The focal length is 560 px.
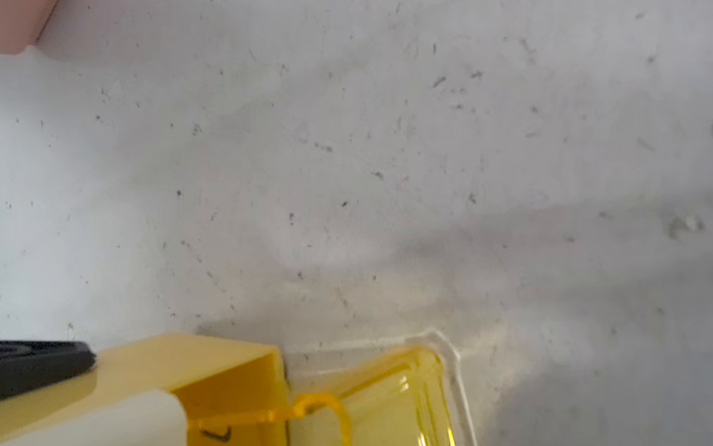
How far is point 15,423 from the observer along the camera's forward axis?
11.1cm

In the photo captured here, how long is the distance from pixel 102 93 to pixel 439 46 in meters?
0.14

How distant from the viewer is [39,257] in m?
0.24

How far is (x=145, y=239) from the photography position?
185mm

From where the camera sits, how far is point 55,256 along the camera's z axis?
23.0 centimetres

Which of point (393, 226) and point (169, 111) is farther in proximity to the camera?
point (169, 111)

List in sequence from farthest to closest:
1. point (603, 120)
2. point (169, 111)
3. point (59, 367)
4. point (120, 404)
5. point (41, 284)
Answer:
point (41, 284) → point (169, 111) → point (59, 367) → point (120, 404) → point (603, 120)

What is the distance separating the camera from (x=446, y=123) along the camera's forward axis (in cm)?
10.8

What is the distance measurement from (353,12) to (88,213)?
0.444ft

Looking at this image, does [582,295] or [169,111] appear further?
[169,111]

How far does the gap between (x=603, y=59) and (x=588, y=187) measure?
2.0 centimetres

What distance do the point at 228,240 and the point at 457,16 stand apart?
0.09m

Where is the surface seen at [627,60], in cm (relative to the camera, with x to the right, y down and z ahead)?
(4.3, -2.4, 8.5)

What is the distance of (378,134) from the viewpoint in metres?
0.12

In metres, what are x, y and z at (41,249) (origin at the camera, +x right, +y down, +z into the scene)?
(-0.126, 0.010, 0.239)

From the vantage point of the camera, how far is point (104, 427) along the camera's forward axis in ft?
0.34

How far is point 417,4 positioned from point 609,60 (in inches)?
1.58

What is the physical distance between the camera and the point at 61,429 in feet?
0.33

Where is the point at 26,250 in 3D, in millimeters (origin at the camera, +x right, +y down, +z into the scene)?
(-138, 11, 248)

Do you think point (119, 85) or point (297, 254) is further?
point (119, 85)

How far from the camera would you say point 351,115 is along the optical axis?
0.12 m

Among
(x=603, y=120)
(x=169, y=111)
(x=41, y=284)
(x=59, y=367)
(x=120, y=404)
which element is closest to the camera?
(x=603, y=120)
